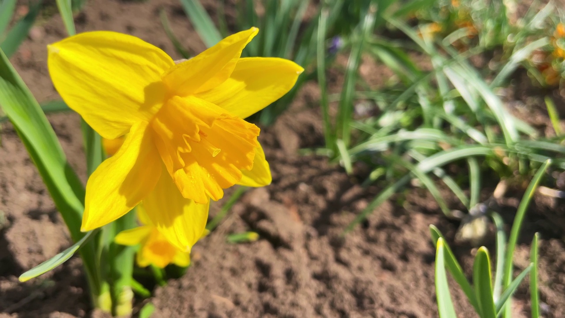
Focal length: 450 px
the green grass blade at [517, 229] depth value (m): 0.242
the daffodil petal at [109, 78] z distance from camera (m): 0.165
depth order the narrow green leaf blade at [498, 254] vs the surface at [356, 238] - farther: surface at [356, 238]
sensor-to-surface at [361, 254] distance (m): 0.310
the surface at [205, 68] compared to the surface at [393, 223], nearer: surface at [205, 68]
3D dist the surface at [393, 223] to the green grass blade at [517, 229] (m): 0.099
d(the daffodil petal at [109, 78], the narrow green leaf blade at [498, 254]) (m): 0.238
